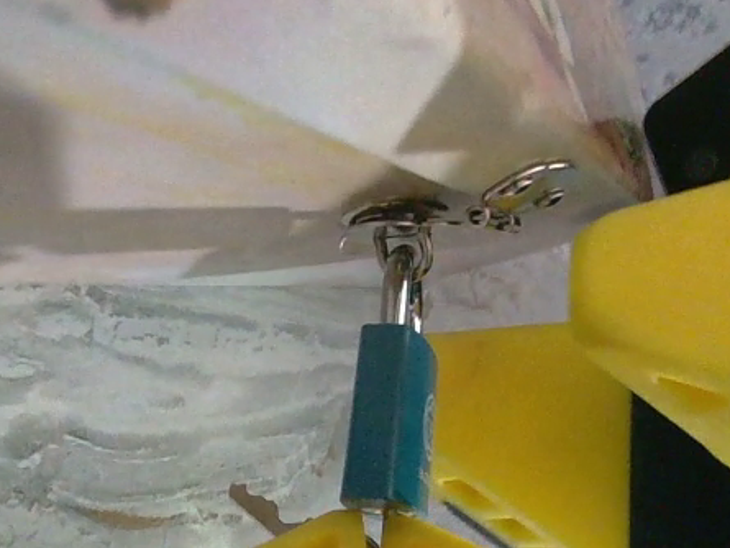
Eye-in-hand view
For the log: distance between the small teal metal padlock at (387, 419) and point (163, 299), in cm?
6.5 cm
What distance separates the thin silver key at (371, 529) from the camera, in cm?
8.3 cm
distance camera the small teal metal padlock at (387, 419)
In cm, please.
8.4 cm
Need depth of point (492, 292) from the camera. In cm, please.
29.2 cm
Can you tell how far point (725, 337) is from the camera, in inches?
2.4 in
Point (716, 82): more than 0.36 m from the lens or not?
no
